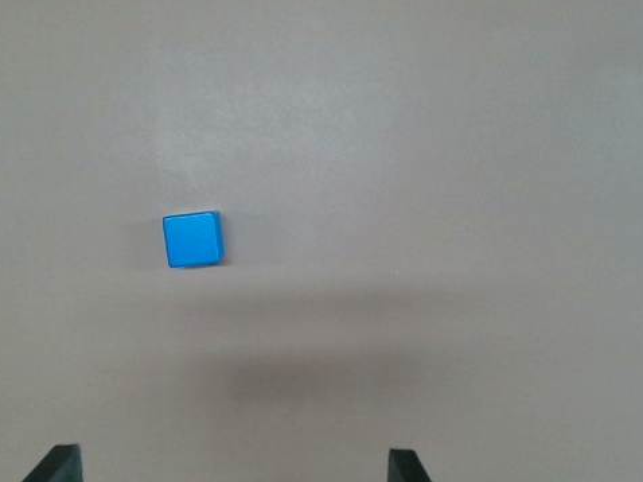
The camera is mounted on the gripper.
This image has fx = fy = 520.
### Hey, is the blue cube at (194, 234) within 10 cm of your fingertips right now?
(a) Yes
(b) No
b

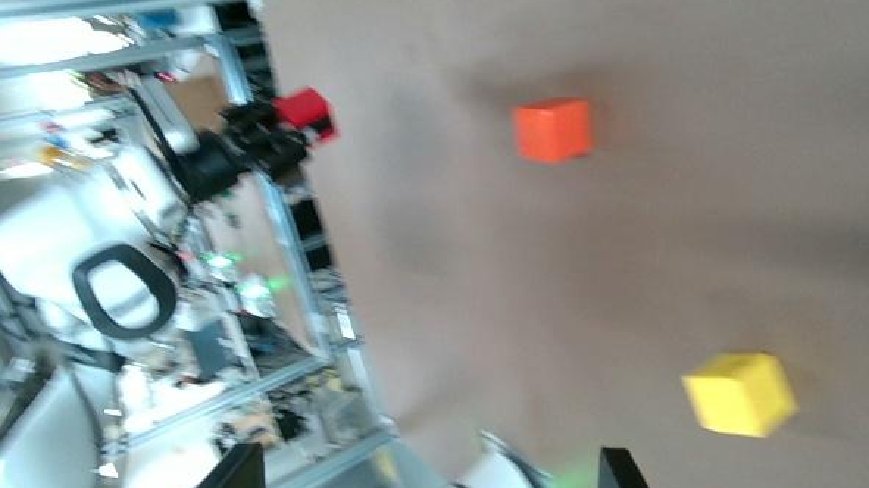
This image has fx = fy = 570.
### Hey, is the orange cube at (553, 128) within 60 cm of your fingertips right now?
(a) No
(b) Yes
b

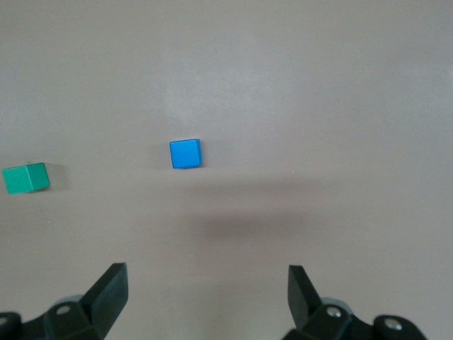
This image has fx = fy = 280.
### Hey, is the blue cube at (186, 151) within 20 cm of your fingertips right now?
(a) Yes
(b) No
b

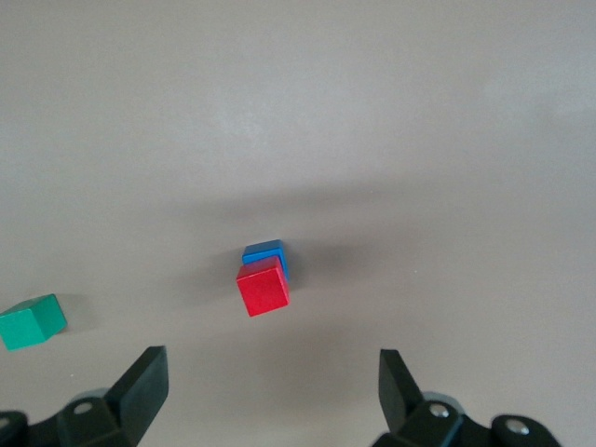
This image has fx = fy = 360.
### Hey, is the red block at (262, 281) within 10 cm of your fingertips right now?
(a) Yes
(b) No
b

